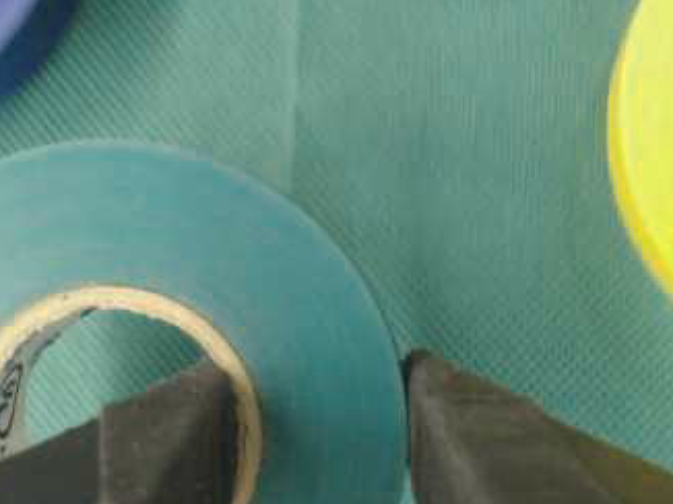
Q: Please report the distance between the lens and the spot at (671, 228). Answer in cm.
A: Estimated at 18.4 cm.
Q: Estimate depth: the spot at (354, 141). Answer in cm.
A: Close to 20.7 cm.
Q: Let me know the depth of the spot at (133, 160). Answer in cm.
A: Maybe 15.5 cm.
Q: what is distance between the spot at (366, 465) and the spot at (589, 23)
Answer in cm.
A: roughly 8.6 cm
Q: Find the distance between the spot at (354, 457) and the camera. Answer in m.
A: Roughly 0.153 m from the viewpoint.
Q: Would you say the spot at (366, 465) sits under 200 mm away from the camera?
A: yep
